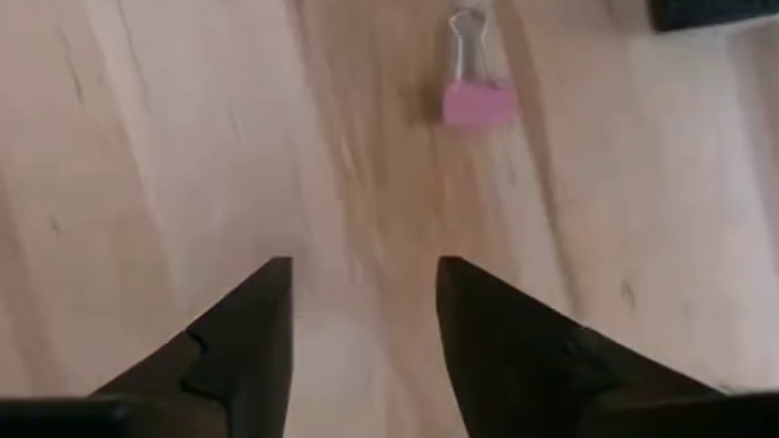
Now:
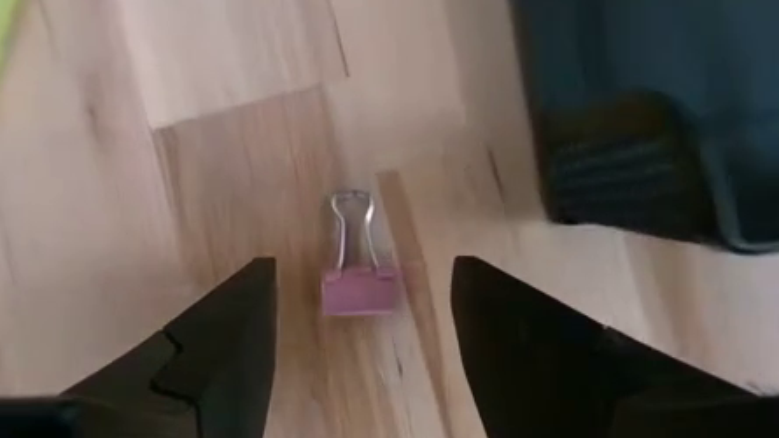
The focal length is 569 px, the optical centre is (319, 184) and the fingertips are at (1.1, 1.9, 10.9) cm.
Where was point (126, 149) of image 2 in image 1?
out of view
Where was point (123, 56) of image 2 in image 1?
out of view
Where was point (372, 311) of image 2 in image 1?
[485, 119]
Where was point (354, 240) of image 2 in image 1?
[470, 55]
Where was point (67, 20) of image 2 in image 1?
out of view
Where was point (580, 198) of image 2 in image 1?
out of view
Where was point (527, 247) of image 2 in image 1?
[634, 59]
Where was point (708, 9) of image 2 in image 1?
out of view
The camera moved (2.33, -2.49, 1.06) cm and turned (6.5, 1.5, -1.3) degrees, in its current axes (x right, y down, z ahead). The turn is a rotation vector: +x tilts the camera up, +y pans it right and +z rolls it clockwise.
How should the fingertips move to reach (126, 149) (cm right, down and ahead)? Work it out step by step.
In image 1: out of view, so can't triangulate
Depth ~ 12.0 cm
Right of the camera = (x - centre x) * depth / focal length = (126 - 319) * 12.0 / 569 = -4.1 cm
Down from the camera = (y - centre y) * depth / focal length = (149 - 184) * 12.0 / 569 = -0.7 cm
From the fingertips = (right, down, depth) - fingertips = (-4.1, -0.7, 12.0) - (1.1, 1.9, 10.9) = (-5.2, -2.6, 1.1) cm
Between the fingers? no
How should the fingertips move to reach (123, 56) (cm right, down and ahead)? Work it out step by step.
In image 1: out of view, so can't triangulate
Depth ~ 12.1 cm
Right of the camera = (x - centre x) * depth / focal length = (123 - 319) * 12.1 / 569 = -4.2 cm
Down from the camera = (y - centre y) * depth / focal length = (56 - 184) * 12.1 / 569 = -2.7 cm
From the fingertips = (right, down, depth) - fingertips = (-4.2, -2.7, 12.1) - (1.1, 1.9, 10.9) = (-5.3, -4.6, 1.2) cm
Between the fingers? no
